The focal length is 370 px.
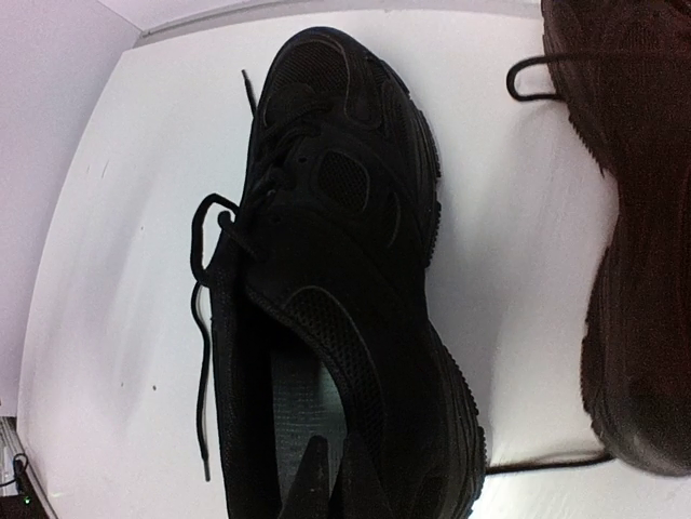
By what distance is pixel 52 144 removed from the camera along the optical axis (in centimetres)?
44.9

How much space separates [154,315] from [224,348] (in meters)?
0.221

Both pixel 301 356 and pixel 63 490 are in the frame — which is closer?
pixel 301 356

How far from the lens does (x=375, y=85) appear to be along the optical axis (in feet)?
0.538

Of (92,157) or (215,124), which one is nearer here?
(215,124)

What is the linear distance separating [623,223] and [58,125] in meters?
0.672

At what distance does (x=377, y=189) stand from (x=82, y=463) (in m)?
0.454

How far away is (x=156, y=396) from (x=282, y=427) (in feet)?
0.713

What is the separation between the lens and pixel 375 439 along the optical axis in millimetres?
89

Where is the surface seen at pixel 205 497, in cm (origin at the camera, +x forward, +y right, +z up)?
(23.1, -10.0, -18.0)

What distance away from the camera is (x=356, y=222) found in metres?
0.130

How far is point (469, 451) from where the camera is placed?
0.125m

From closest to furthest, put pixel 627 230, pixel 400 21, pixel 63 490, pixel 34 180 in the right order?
pixel 627 230, pixel 400 21, pixel 63 490, pixel 34 180

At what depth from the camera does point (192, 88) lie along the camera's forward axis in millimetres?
334

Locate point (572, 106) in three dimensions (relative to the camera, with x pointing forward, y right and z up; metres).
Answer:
(0.153, 0.120, 0.078)

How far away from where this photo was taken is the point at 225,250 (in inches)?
4.41

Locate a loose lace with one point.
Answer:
(205, 357)

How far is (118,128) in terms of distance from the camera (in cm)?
40.2
